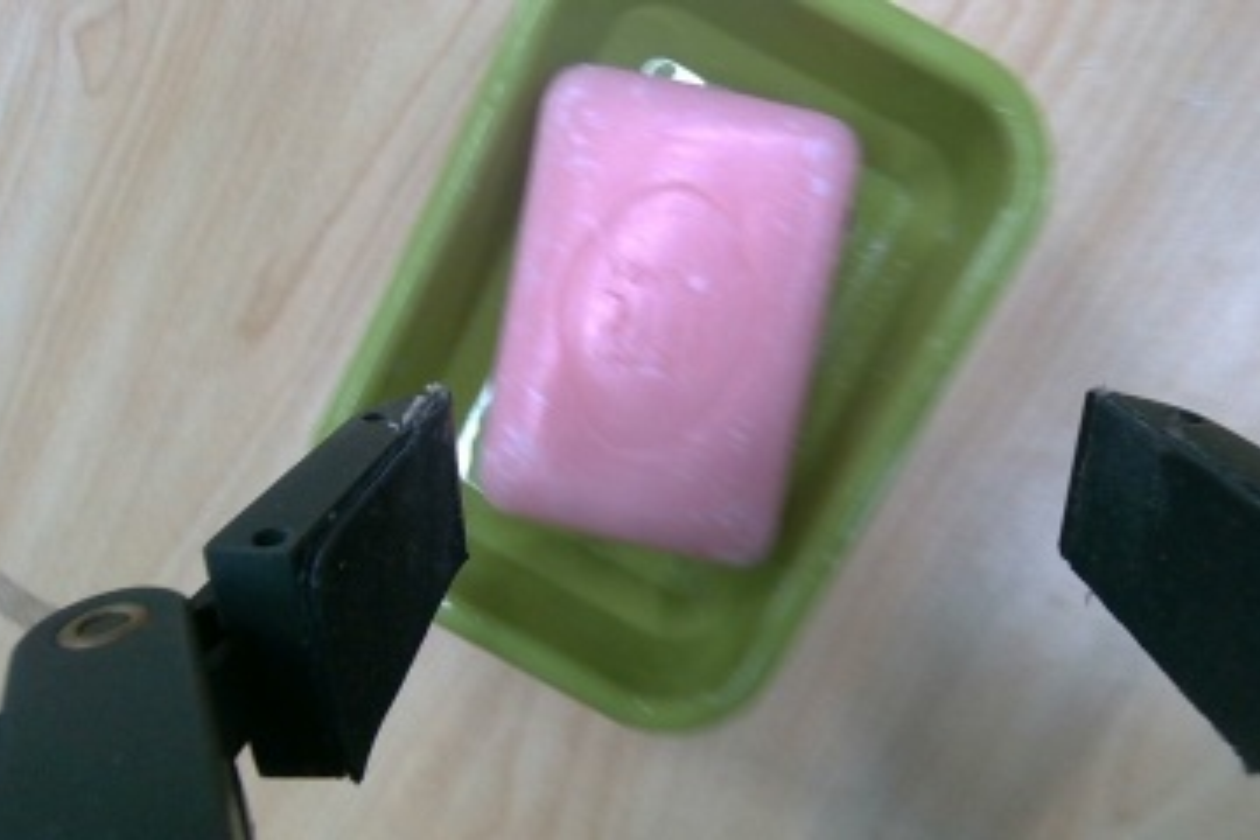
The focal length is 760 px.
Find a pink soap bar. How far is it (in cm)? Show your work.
Location: (694, 180)
Endpoints: (610, 537), (710, 90)
Apparent size = √((710 − 610)² + (537 − 90)²) = 458 px
Physical size ≈ 7.3 cm
Depth = focal length × physical size ÷ apparent size = 760 × 7.3 ÷ 458 = 12.1 cm
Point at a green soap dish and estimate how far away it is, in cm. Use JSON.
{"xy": [652, 631], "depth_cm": 15.2}
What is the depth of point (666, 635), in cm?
15.1
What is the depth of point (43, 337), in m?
0.17
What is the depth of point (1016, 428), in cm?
16.2
